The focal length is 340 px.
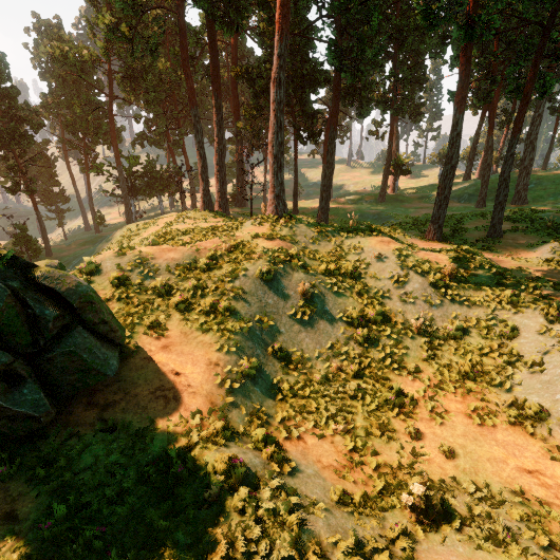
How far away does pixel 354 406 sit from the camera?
9572mm

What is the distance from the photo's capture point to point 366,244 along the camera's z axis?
15354 millimetres

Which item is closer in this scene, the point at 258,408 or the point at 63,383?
the point at 63,383

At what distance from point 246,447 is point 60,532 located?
3.44 m

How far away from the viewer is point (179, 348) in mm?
10039

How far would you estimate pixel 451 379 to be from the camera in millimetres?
10208

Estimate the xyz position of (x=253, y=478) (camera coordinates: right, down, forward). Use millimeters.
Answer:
(-497, 3750, 6520)

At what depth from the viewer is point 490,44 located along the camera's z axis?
44400mm

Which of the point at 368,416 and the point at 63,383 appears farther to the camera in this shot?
the point at 368,416

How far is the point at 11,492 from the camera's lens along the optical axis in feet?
21.0

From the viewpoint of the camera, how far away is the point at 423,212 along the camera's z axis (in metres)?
38.1

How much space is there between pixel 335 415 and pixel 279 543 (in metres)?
4.19

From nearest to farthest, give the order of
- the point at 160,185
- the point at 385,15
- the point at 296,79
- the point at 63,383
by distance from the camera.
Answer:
the point at 63,383
the point at 296,79
the point at 385,15
the point at 160,185

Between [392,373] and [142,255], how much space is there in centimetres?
1004

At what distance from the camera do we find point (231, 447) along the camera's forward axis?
24.1 feet

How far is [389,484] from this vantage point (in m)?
7.27

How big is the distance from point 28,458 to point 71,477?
1130 millimetres

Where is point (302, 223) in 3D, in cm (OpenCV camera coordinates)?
(116, -283, 1674)

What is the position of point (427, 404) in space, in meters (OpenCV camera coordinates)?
(4.15, 3.47, 9.44)

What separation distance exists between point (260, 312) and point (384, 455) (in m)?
5.73

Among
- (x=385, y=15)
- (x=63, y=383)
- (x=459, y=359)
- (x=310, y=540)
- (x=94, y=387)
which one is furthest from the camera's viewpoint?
(x=385, y=15)

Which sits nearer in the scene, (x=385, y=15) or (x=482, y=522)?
(x=482, y=522)

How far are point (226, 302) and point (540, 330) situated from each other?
1015 cm
